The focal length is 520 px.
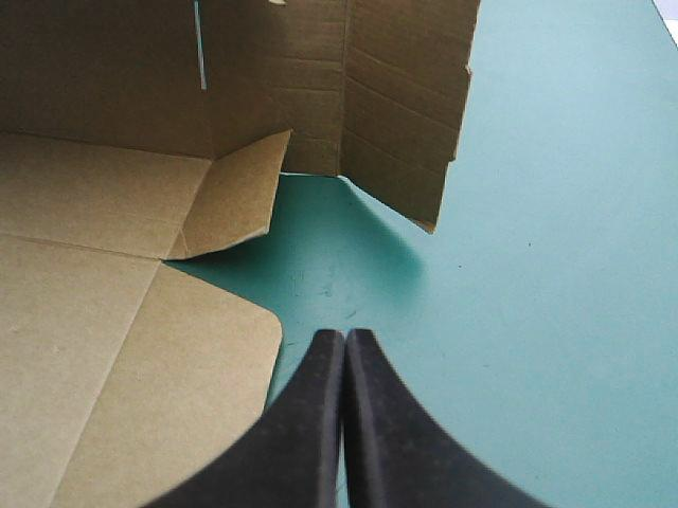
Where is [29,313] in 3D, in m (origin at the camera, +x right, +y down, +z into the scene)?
(-0.193, 0.053, 0.330)

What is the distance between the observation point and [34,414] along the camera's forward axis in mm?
293

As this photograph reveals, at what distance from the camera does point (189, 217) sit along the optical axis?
0.379 meters

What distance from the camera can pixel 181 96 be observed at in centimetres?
37.4

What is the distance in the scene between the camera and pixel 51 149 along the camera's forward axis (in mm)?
415

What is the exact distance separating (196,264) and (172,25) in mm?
156

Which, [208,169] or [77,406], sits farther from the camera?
[208,169]

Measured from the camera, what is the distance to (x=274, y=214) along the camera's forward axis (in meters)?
0.394

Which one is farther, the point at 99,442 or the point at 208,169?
the point at 208,169

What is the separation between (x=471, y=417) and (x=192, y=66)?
0.285 metres

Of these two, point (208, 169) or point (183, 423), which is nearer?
point (183, 423)

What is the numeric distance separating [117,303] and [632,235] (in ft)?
1.195

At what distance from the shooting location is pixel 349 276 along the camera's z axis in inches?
14.23

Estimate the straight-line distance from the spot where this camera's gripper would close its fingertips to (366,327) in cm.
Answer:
21.9

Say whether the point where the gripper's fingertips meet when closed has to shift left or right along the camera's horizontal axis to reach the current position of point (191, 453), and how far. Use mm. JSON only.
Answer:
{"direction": "left", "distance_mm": 80}

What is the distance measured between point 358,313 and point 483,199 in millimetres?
141

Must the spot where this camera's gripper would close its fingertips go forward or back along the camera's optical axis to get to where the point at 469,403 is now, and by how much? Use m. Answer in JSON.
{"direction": "forward", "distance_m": 0.188}

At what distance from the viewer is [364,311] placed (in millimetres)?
345

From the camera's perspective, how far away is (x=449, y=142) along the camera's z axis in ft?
1.024

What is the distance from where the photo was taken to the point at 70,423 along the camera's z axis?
0.953 ft

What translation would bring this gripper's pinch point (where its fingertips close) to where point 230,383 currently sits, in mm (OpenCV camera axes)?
(-64, 58, 185)

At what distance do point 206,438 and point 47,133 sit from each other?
0.280 meters

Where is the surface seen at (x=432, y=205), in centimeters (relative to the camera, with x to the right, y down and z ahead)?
(6.4, -1.6, 35.4)

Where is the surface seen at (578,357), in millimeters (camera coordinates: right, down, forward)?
(150, 80, 330)

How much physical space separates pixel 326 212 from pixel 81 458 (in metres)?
0.219
